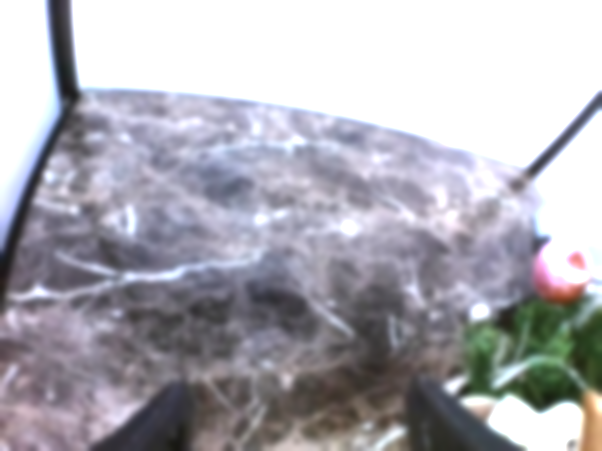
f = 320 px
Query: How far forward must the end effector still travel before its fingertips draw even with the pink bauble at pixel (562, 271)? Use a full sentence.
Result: The along-axis distance from the fingertips to the pink bauble at pixel (562, 271) works out to 77mm.
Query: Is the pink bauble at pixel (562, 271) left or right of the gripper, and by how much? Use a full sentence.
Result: The lateral offset of the pink bauble at pixel (562, 271) from the gripper fingertips is 180mm to the right.
